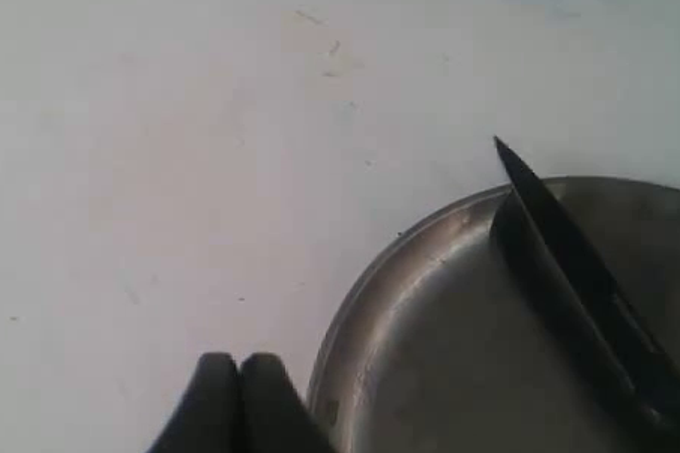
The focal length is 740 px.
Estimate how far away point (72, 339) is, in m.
0.285
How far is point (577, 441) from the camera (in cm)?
26.8
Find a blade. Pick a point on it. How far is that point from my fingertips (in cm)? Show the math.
Where the fingertips would meet: pixel (241, 408), depth ≈ 12.0 cm
Blade: pixel (557, 267), depth ≈ 30.3 cm
Ahead = object depth - fingertip depth = 30.3 - 12.0 = 18.3 cm
Right of the fingertips ≈ 13.1 cm
Down from the fingertips ≈ -0.9 cm
Distance = sqrt(ahead^2 + right^2 + down^2) = sqrt(18.3^2 + 13.1^2 + (-0.9)^2) = 22.5 cm
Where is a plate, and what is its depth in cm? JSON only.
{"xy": [448, 398], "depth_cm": 27.5}
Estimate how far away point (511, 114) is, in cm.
34.6
